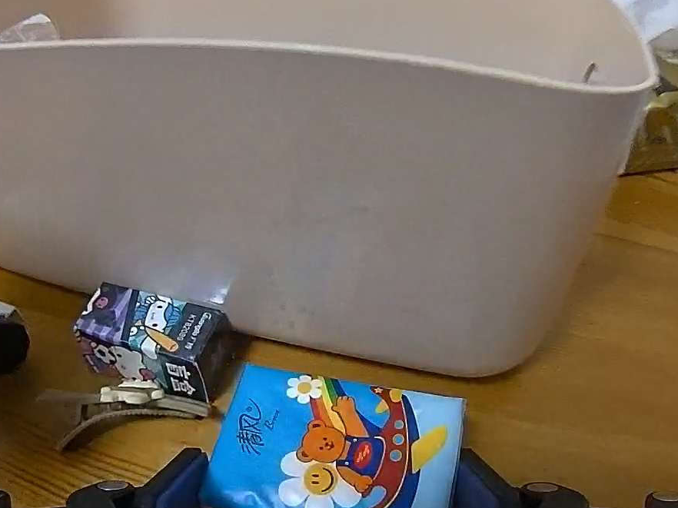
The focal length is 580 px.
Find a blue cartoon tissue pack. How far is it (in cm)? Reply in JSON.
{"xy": [327, 462], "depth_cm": 12.9}
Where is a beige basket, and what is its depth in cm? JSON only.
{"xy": [370, 150], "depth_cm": 13.1}
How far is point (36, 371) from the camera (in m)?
0.201
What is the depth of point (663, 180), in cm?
32.2
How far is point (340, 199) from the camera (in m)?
0.145
